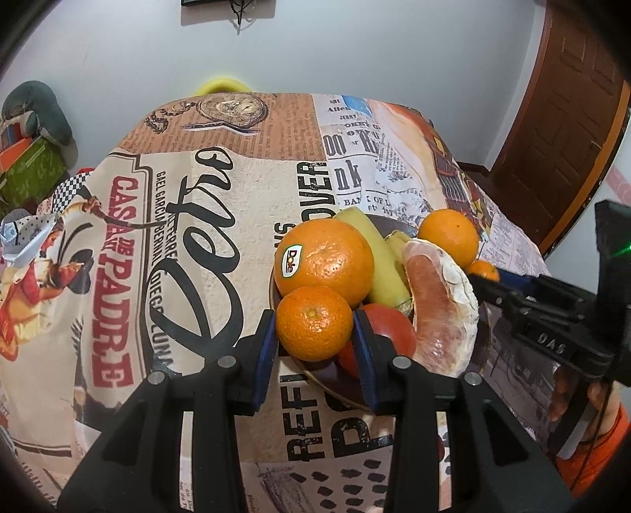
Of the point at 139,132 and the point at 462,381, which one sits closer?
the point at 462,381

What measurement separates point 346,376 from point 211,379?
96mm

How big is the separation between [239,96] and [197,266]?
371 millimetres

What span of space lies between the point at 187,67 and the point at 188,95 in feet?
0.48

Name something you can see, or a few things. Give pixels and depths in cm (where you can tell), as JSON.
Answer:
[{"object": "dark plate", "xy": [339, 388], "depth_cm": 12.6}, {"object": "peeled grapefruit wedge", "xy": [441, 304], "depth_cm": 13.9}, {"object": "counter", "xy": [197, 245], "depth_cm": 19.8}, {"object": "tomato", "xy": [388, 333]}]

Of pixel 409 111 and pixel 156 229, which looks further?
pixel 409 111

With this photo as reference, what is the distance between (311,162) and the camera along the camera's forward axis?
1.044ft

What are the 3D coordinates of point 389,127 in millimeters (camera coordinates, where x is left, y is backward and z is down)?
(-132, -384, -231)

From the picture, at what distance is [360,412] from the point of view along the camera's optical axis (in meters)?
0.14

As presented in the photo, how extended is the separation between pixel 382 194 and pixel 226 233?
19.3 centimetres

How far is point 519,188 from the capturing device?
55.24 inches

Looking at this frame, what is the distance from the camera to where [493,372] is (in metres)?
0.16

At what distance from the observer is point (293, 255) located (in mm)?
143

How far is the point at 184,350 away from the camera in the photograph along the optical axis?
0.14 m

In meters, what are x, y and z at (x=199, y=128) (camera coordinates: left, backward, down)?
(0.174, -0.297, -0.188)

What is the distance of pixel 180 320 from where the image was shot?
0.506ft

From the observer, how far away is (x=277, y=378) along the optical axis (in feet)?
0.48
